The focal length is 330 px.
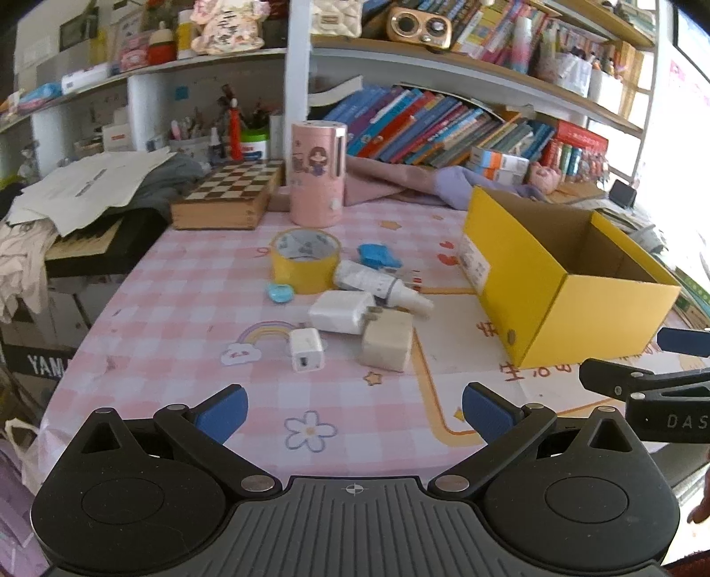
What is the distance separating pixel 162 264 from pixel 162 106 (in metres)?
0.627

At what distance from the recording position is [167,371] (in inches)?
10.58

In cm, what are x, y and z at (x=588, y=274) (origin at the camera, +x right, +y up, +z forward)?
(38.1, 5.4, 44.7)

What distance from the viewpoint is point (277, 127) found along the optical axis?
64.5 cm

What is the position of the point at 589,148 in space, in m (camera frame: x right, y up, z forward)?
(0.676, 0.459, 0.702)

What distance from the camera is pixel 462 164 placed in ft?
2.378

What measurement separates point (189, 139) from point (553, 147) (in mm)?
959

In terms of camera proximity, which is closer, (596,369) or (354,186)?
(596,369)

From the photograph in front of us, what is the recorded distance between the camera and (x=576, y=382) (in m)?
0.296

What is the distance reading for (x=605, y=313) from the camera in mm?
266

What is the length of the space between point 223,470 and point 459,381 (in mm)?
264

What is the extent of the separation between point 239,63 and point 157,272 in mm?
706

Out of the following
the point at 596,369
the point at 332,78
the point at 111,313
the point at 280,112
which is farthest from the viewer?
the point at 332,78

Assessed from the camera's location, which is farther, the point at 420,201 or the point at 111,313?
the point at 420,201

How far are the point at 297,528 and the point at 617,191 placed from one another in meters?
1.010

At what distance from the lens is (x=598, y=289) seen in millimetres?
244

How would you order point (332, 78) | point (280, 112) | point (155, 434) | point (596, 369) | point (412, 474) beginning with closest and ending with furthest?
point (155, 434), point (596, 369), point (412, 474), point (280, 112), point (332, 78)

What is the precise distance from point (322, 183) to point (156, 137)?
57.5 cm

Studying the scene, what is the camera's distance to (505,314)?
0.332m

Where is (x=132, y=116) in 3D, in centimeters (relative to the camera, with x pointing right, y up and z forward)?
(-53.6, 45.6, 56.0)

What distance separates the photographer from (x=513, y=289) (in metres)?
0.317

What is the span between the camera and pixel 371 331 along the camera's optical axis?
0.967 feet

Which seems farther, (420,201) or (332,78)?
(332,78)
